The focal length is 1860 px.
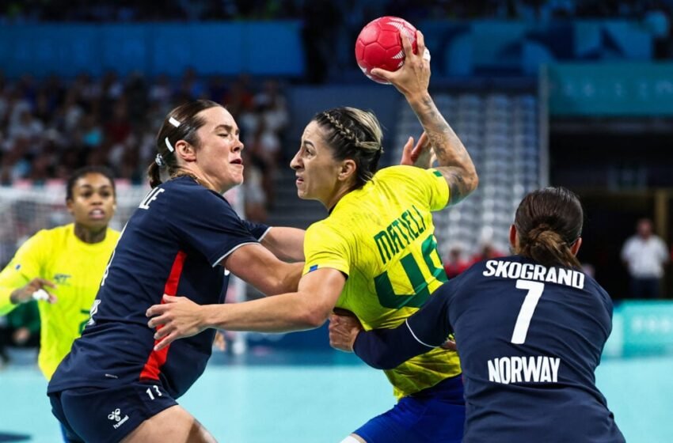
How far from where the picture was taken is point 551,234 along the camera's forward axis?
5812 millimetres

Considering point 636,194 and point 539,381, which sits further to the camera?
point 636,194

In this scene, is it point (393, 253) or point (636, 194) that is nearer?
point (393, 253)

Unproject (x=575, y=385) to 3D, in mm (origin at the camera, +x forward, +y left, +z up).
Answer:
(5523, -708, -488)

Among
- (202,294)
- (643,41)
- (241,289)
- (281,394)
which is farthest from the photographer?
(643,41)

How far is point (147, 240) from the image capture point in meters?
6.49

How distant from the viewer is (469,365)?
5.73 meters

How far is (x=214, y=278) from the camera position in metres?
6.66

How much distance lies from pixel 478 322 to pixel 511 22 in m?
30.0

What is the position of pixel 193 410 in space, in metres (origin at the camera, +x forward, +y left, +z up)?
(17.41, 1.34, -1.77)

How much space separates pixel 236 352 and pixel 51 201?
3.51 metres

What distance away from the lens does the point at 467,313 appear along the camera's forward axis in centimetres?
579

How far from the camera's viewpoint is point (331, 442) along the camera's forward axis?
14391mm

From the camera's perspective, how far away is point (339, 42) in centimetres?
3812

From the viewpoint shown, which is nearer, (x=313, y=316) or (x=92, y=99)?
(x=313, y=316)

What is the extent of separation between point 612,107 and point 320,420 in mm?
18037

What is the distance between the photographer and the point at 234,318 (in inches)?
236

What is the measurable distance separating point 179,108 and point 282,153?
28.2m

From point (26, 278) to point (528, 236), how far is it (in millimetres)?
6195

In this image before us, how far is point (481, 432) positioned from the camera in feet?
18.1

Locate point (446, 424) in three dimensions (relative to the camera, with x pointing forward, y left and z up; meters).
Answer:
(7.02, -0.42, -0.77)

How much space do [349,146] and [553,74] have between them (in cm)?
2690

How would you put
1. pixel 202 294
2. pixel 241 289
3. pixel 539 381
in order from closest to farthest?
1. pixel 539 381
2. pixel 202 294
3. pixel 241 289
